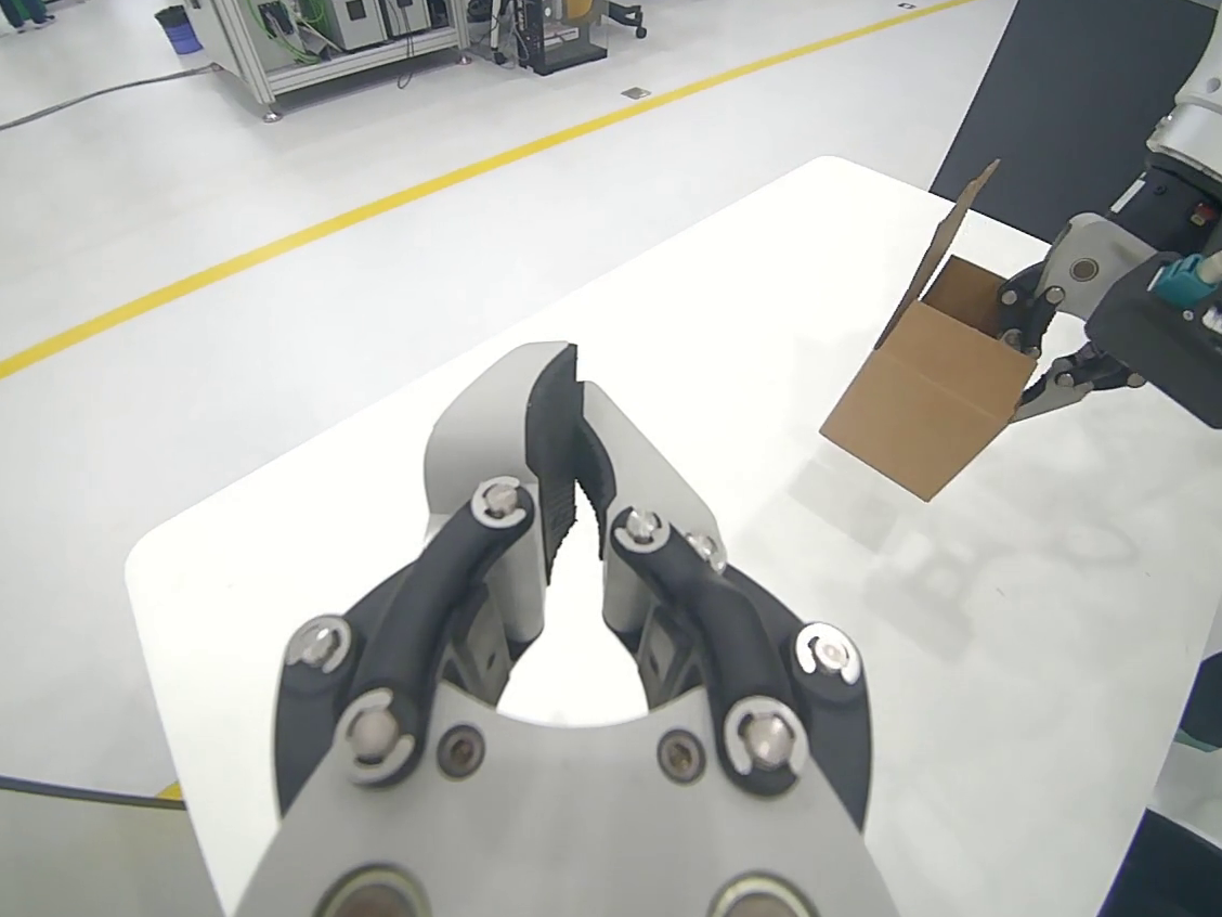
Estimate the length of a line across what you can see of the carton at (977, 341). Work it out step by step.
True span: about 7.4 cm
Opposite edges: (904, 299), (1031, 373)
Apparent span = sqrt((1031 - 904)^2 + (373 - 299)^2) = 147 px
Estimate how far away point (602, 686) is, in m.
0.331
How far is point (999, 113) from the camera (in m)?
1.013
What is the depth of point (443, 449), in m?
0.101
